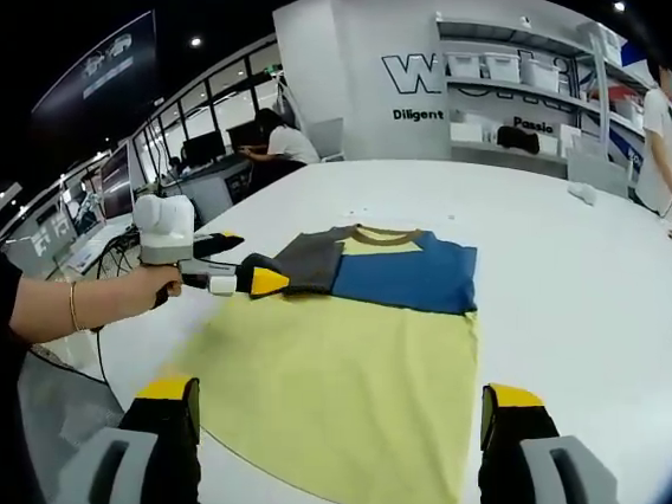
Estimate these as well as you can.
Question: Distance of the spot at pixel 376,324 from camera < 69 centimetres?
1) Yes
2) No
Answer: 1

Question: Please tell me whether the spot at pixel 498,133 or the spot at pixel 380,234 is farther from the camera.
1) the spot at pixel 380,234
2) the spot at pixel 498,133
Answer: 2

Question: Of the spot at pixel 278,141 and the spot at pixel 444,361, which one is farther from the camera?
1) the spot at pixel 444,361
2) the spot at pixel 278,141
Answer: 2

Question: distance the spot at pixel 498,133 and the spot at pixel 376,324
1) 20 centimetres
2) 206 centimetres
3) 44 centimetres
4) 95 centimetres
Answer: 2

